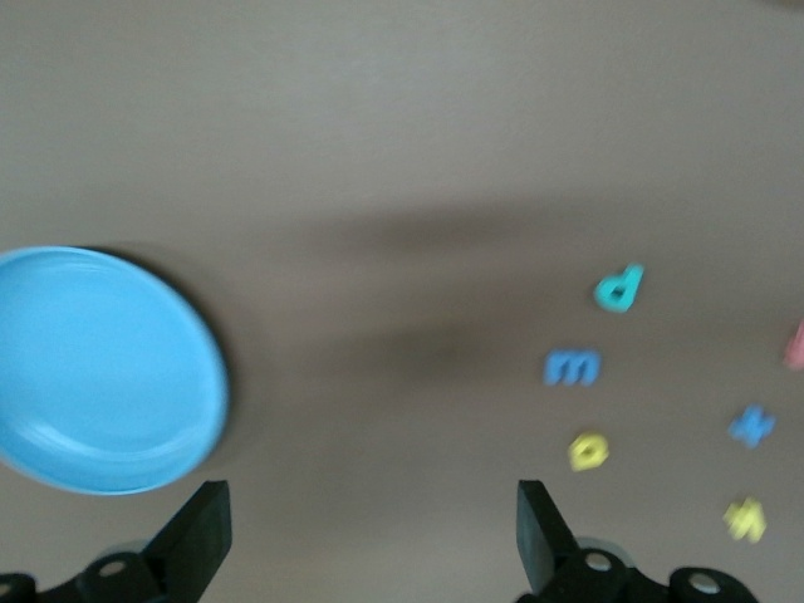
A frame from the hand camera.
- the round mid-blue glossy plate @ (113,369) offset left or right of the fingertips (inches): left: 8.4
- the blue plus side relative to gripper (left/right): right
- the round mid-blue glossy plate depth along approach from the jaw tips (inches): 8.0
